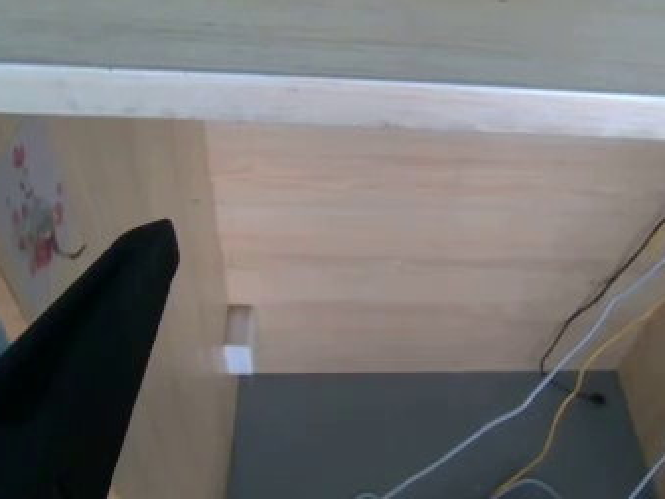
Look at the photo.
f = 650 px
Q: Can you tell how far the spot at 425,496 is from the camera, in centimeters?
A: Maybe 113 cm.
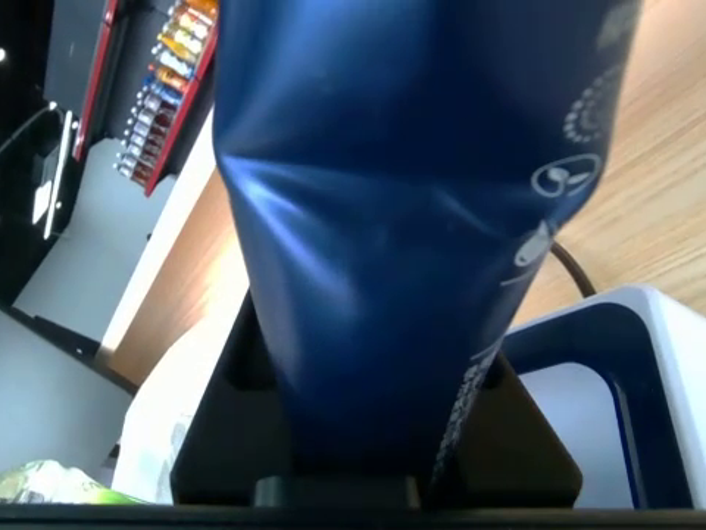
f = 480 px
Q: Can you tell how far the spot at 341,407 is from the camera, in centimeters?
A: Maybe 6 cm.
